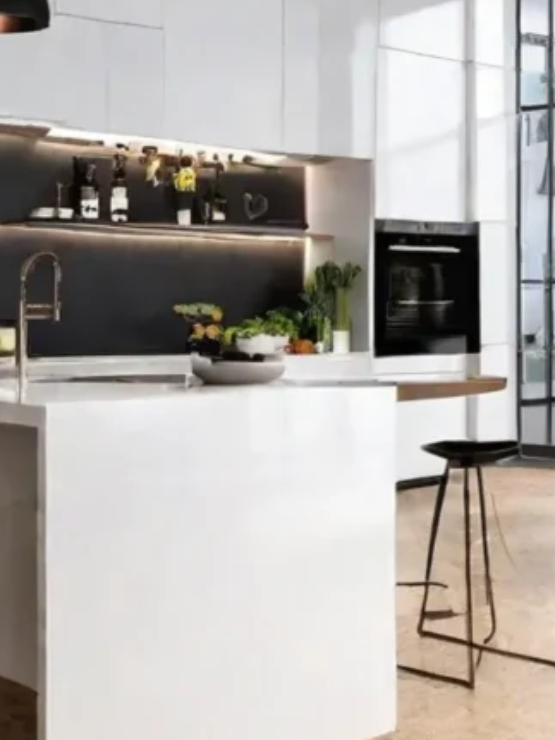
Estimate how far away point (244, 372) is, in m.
3.14
